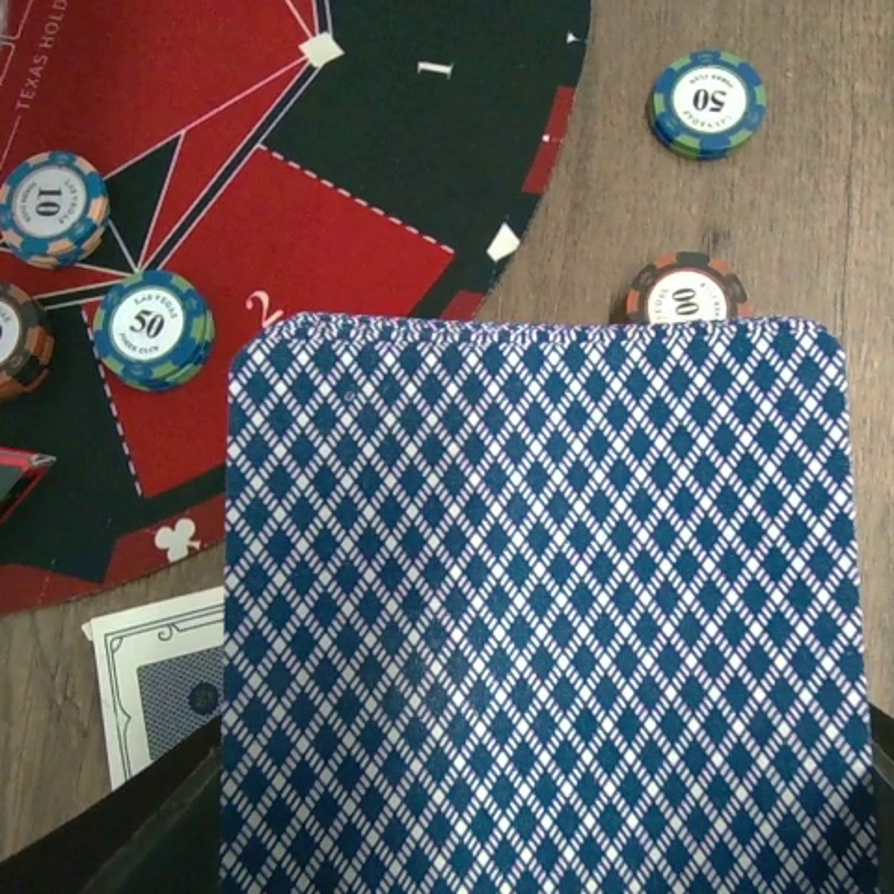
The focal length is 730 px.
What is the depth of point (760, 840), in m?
0.065
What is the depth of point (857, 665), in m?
0.069
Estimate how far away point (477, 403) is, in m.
0.073
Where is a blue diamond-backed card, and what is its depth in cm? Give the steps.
Position in the image: (546, 623)
Edges: (228, 603), (859, 603)
Size in the image = 859 - 228 = 631 px
True size ≈ 6.0 cm
Distance = focal length × true size / size in the image = 730 × 6.0 / 631 = 6.9 cm
